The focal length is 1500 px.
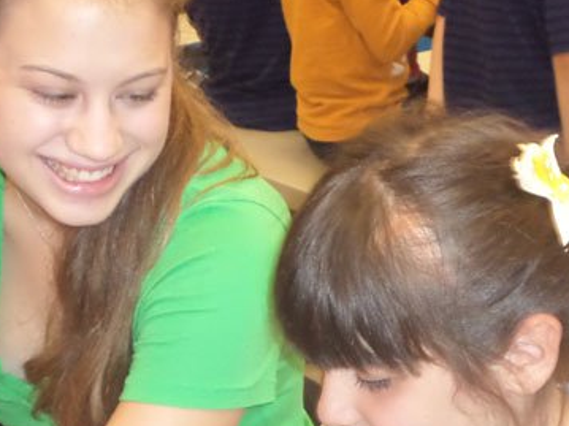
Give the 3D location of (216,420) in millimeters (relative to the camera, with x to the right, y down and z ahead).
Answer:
(-64, 195, 1406)

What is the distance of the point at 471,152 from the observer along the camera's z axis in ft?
4.10

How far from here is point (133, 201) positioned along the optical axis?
1.50 meters

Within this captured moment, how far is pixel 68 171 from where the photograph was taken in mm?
1456

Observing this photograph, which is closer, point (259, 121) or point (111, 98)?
point (111, 98)

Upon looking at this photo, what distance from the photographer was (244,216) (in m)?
1.47

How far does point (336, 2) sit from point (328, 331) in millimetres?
2068

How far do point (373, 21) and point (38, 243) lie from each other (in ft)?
5.28

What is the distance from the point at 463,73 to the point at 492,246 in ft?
6.15

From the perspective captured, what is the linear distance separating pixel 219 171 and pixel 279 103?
6.69 feet

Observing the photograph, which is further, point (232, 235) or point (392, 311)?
point (232, 235)

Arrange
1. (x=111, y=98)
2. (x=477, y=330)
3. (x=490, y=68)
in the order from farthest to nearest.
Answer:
(x=490, y=68) > (x=111, y=98) > (x=477, y=330)

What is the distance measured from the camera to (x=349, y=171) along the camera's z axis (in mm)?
1269

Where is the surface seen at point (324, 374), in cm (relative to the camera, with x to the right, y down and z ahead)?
(3, 14, 126)

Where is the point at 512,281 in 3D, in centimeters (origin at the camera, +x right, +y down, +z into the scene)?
(18, 5, 119)

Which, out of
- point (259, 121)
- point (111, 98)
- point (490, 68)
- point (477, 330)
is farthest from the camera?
point (259, 121)

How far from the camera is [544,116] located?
9.70 feet

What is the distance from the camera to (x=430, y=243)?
1198mm

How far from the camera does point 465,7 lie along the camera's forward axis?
2936 mm

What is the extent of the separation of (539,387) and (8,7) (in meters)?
0.61

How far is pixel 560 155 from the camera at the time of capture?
130cm

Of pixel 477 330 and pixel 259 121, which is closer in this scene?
pixel 477 330

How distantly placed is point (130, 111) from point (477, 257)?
40 cm
